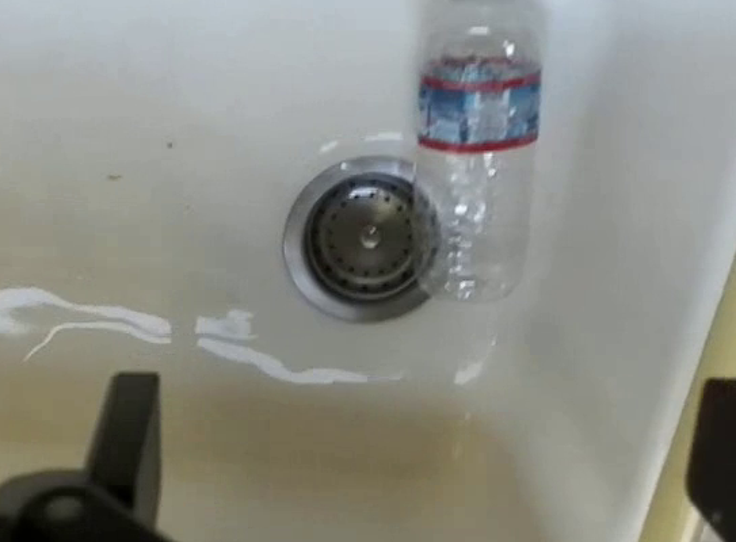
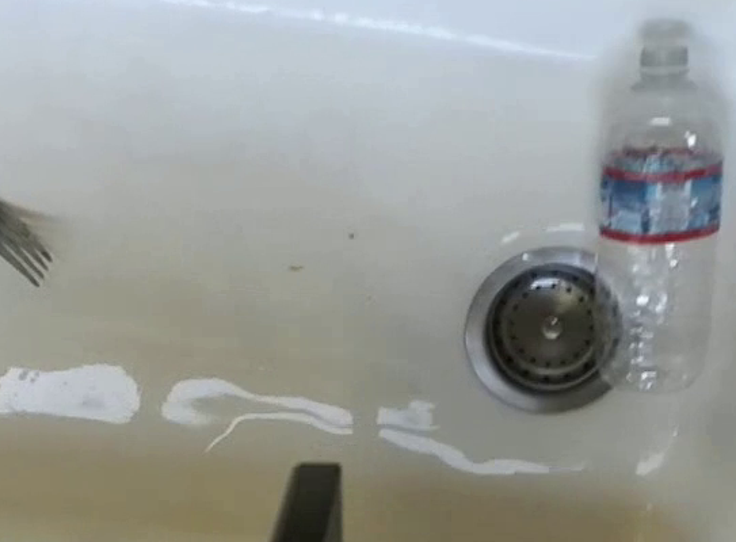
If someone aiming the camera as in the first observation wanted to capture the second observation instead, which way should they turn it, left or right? Left
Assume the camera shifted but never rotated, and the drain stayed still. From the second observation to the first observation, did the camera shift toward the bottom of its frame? Yes
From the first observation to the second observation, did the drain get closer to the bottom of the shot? Yes
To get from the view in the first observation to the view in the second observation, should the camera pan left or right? Left
